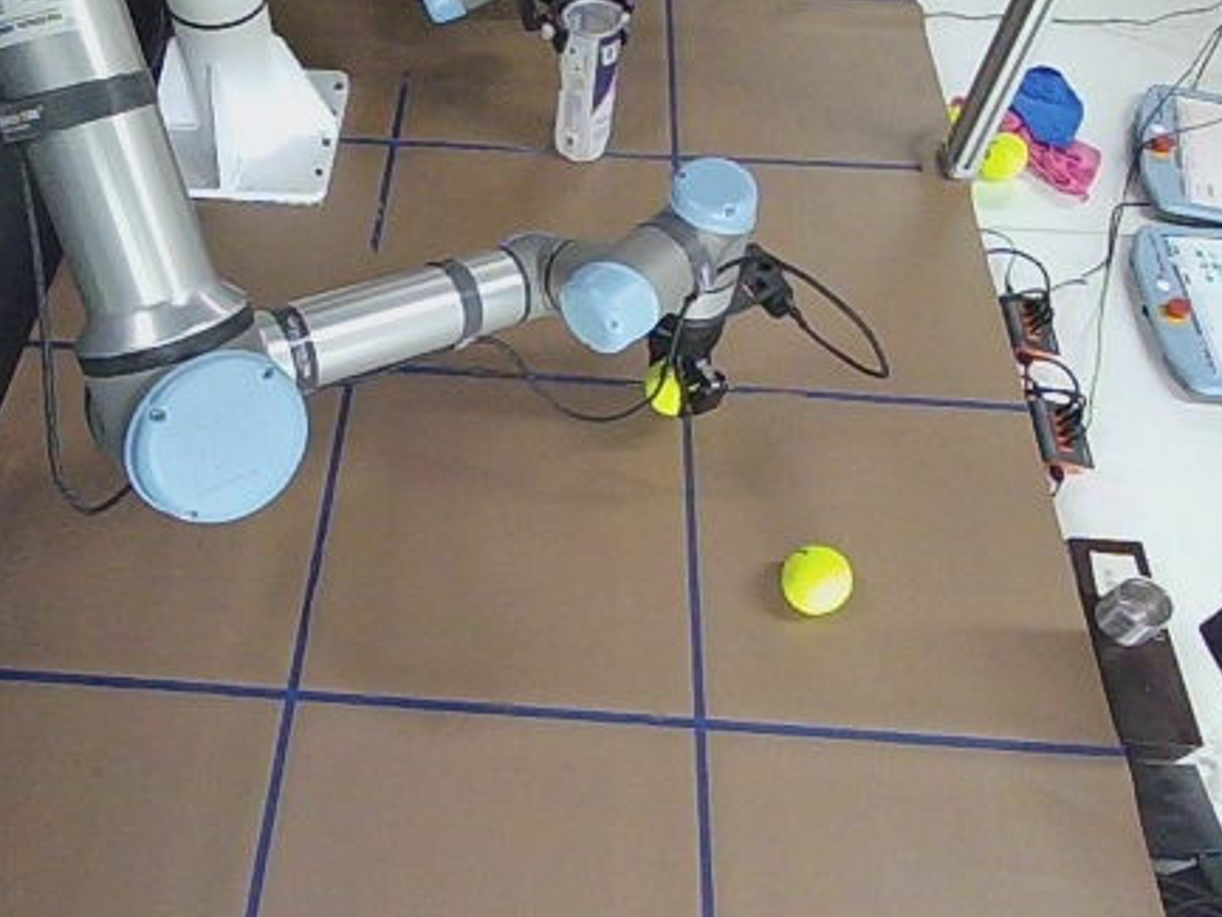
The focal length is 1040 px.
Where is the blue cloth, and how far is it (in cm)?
(1051, 108), 164.8 cm
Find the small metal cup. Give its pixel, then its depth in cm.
(1138, 610), 108.3 cm
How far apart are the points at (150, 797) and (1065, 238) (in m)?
1.409
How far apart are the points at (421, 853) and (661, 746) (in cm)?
24.4
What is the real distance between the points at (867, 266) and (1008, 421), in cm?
26.7
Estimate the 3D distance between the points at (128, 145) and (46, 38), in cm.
7.1
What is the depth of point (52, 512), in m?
1.139
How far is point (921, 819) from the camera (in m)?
0.955
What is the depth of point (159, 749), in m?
0.992
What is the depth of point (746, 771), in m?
0.979
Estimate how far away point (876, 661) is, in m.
1.043
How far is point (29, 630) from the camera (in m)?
1.059
